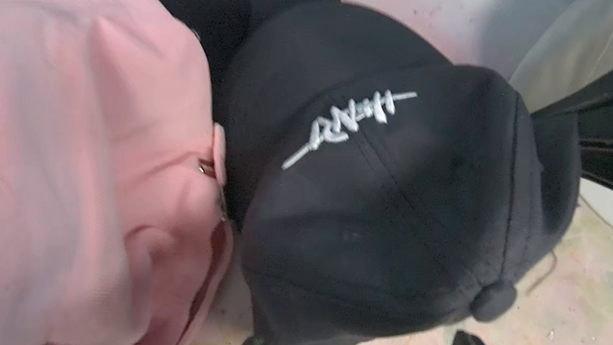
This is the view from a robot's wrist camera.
How far does the pink cap at (18, 122) sit to either side of the jaws (inches)?

For the pink cap at (18, 122): 4.9 inches left.

Measure how far the pink cap at (18, 122) sits above or below the gripper's centerline in the wrist view. Give it in inches.

1.2 inches up in the wrist view.

How far must I push the gripper forward so the fingertips line up with the pink cap at (18, 122) (inches)?

2.3 inches from the fingertips.

